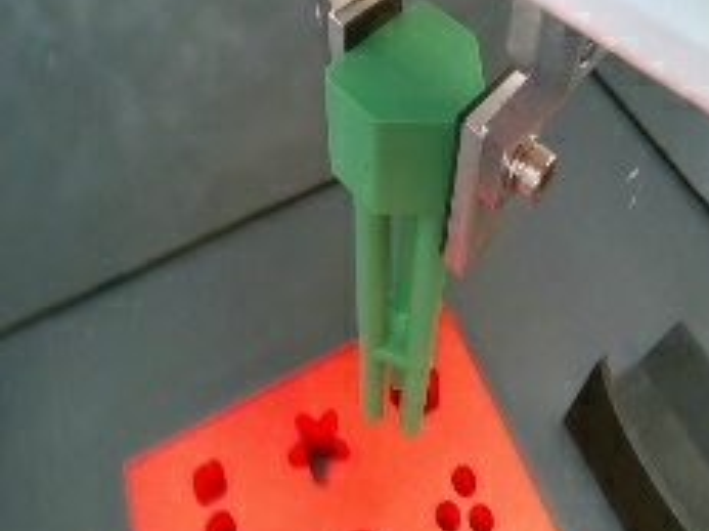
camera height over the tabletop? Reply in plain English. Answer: The camera is at 0.350 m.
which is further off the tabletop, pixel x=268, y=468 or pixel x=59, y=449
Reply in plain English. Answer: Pixel x=268, y=468 is higher.
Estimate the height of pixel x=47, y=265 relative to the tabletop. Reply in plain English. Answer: Its height is 0.025 m.
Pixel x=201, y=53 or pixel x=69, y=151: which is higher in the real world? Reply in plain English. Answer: Pixel x=201, y=53 is higher.
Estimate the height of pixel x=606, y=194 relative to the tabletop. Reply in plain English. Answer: Its height is 0.000 m.
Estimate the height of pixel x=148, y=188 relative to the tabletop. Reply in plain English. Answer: Its height is 0.041 m.
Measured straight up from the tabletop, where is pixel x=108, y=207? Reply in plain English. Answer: Its height is 0.040 m.
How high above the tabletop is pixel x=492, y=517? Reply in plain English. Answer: It's 0.049 m up.
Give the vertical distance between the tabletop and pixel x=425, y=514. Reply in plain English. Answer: Its height is 0.050 m.
